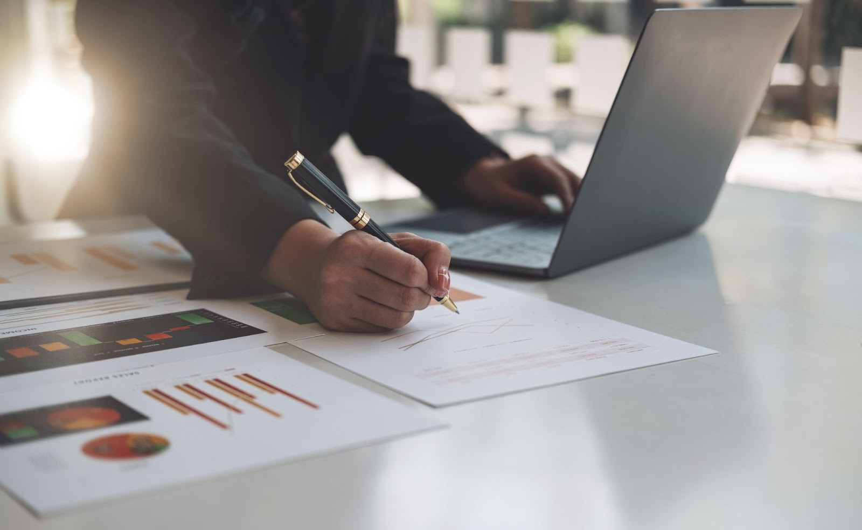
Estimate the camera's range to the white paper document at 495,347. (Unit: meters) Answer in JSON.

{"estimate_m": 0.81}

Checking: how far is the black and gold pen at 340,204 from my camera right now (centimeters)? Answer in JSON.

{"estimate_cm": 85}

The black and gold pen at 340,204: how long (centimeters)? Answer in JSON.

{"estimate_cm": 14}

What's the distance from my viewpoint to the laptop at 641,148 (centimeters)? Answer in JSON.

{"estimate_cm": 98}

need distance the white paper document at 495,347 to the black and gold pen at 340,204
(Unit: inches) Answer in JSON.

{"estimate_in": 5}

